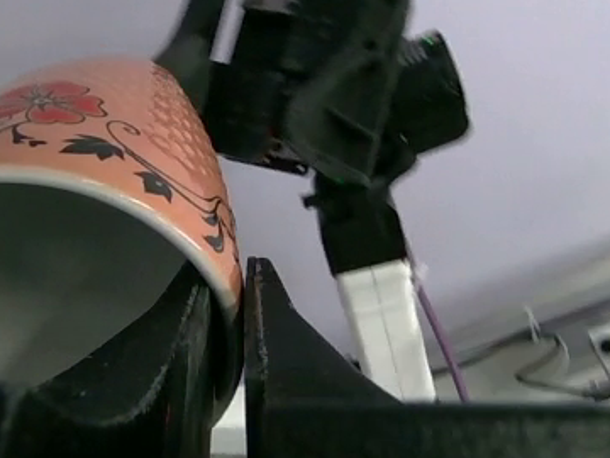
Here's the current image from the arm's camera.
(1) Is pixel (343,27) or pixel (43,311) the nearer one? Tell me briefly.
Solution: It looks like pixel (43,311) is nearer.
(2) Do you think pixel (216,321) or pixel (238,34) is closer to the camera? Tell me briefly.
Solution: The nearer one is pixel (216,321).
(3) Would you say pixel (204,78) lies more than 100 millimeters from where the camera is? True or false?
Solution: True
